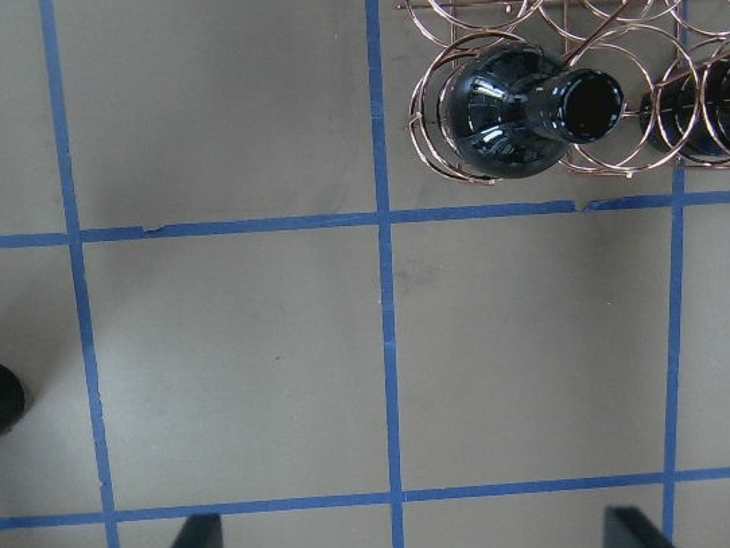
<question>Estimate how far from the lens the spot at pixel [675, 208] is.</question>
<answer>Its depth is about 0.509 meters.</answer>
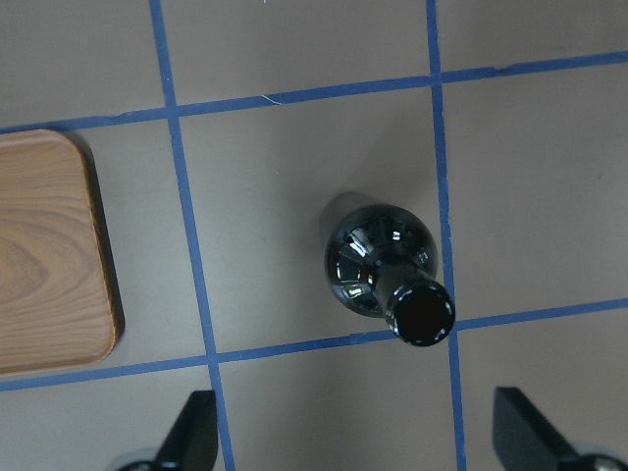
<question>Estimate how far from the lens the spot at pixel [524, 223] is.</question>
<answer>Its depth is about 0.444 meters.</answer>
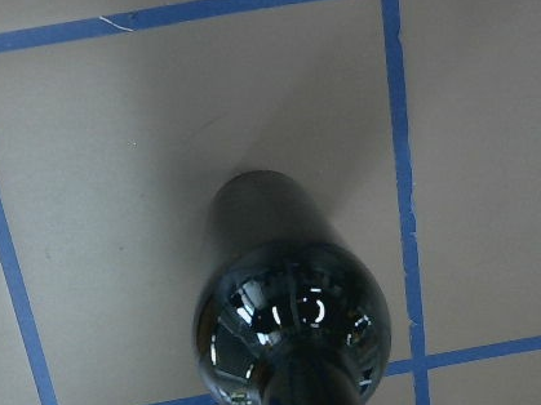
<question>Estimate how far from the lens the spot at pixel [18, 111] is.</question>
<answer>Its depth is about 0.336 meters.</answer>
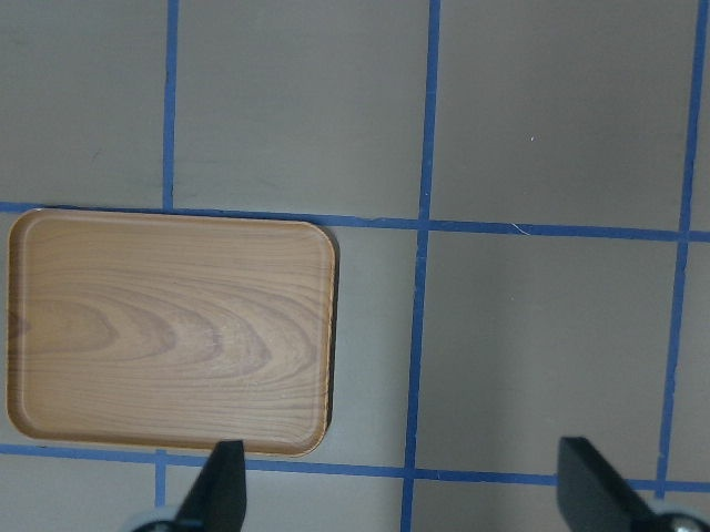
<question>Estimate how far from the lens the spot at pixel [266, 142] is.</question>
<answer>Its depth is about 0.488 meters.</answer>
